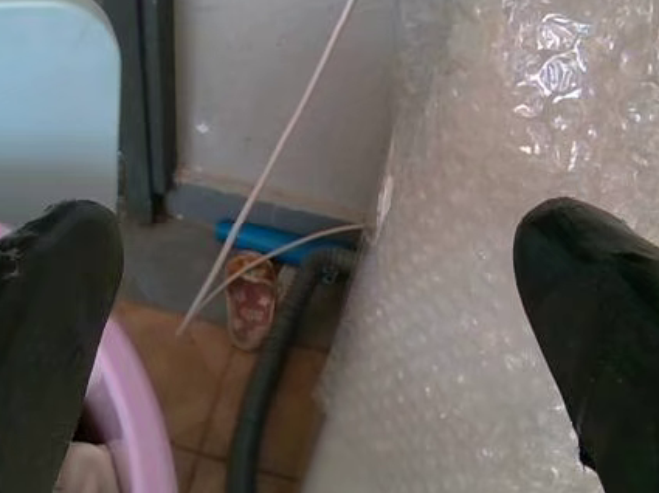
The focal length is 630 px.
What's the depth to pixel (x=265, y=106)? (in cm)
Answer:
about 87.2 centimetres
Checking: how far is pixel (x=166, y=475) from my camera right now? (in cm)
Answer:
about 20.7 centimetres
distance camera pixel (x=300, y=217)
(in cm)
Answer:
about 95.9 centimetres
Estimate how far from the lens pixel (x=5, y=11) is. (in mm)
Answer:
about 287 millimetres
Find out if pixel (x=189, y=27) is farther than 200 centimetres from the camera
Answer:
no
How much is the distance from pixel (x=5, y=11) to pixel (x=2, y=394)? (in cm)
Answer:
about 28.9 centimetres
